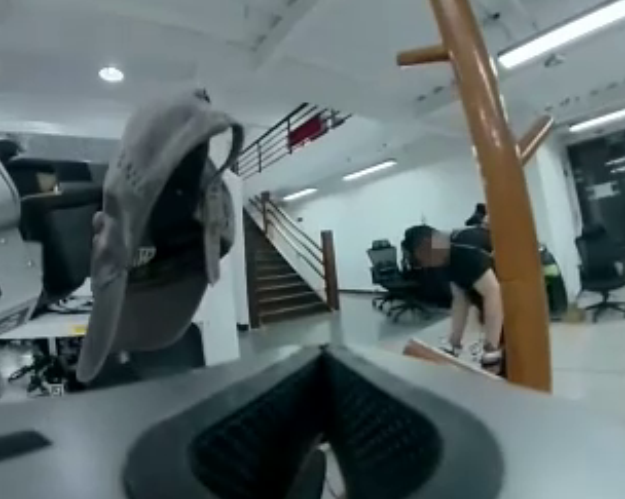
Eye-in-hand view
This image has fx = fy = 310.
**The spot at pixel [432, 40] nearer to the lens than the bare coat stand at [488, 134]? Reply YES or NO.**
NO

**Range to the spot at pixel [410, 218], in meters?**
It's about 4.632 meters away.

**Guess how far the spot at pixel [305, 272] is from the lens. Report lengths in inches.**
Roughly 196.6 inches from the viewpoint.

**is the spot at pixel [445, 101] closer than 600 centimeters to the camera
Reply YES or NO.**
YES

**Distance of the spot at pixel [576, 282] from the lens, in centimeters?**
342.4 centimeters from the camera.

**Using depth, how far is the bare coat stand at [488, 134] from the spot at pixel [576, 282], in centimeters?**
It's about 471.6 centimeters.

